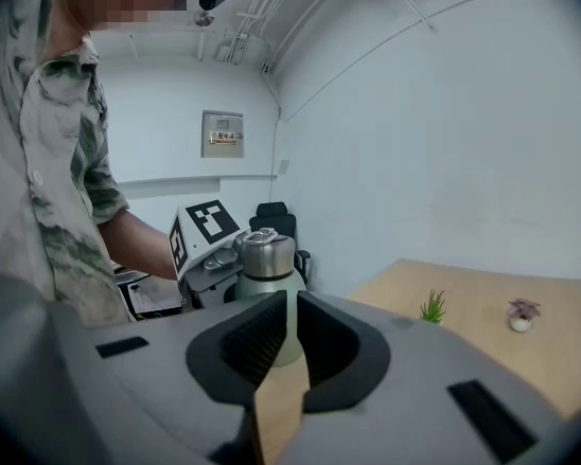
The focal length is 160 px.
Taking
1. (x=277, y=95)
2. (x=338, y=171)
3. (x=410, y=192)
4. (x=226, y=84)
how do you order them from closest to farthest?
(x=410, y=192), (x=338, y=171), (x=226, y=84), (x=277, y=95)

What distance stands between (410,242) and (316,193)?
38.09 inches

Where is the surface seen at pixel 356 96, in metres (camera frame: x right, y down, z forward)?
(0.506, -1.015, 0.911)

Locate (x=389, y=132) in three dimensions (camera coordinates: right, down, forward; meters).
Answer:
(0.632, -0.619, 0.801)

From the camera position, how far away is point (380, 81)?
71.6cm

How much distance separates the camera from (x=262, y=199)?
2.00 metres

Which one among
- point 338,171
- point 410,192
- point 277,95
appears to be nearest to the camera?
point 410,192

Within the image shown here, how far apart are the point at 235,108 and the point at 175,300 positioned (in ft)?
8.17

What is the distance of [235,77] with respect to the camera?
150.4 centimetres

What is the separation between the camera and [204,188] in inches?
66.89

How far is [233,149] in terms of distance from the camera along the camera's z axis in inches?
67.56

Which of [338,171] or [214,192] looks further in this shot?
[214,192]

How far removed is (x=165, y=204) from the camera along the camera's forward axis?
1.52 m

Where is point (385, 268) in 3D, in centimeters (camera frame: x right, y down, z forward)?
(65.9, 26.2, 101.9)

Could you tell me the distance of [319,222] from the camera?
1.59m

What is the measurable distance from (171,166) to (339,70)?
1906 millimetres

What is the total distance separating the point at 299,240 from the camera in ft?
6.43

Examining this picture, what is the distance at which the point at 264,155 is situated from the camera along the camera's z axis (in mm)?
1897

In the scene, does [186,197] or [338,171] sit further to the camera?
[186,197]

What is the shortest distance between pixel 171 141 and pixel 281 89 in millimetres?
1585

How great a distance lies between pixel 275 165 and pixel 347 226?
1.26m

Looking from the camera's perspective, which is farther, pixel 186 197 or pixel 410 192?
pixel 186 197

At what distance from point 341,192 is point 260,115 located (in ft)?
5.06
